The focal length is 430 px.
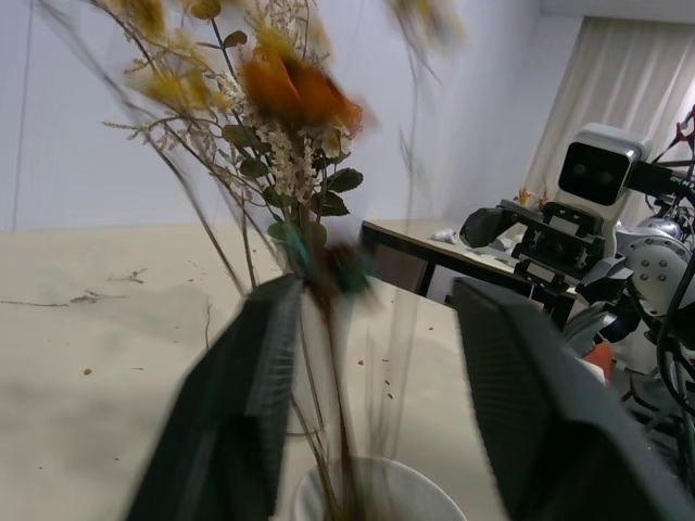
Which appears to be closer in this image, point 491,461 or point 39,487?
point 491,461

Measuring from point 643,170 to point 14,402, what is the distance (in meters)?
0.469

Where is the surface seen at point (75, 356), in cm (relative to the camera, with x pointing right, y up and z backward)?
(-24.7, -8.5, -38.6)

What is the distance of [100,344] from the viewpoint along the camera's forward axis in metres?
0.413

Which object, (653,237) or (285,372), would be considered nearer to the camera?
(285,372)

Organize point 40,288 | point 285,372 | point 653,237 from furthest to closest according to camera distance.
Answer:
point 40,288 → point 653,237 → point 285,372

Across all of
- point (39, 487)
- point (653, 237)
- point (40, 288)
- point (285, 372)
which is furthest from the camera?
point (40, 288)

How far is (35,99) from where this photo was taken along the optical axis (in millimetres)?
560

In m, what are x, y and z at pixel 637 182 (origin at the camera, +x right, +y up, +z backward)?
(0.187, 0.052, -0.272)

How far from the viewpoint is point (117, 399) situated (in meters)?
0.348

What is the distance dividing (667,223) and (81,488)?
483 mm

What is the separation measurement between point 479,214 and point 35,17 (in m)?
0.592

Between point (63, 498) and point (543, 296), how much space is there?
0.355m

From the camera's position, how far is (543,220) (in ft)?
1.031

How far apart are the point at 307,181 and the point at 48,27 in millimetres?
592

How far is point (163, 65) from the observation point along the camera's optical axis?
175mm

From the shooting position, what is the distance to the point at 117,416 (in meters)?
0.331

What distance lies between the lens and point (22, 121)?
1.826 ft

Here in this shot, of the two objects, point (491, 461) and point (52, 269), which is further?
point (52, 269)

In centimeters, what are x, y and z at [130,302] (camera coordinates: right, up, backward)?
(-25.7, -4.7, -50.6)

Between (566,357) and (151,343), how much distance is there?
0.444 m

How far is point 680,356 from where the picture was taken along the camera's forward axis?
355mm

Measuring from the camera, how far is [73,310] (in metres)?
0.455
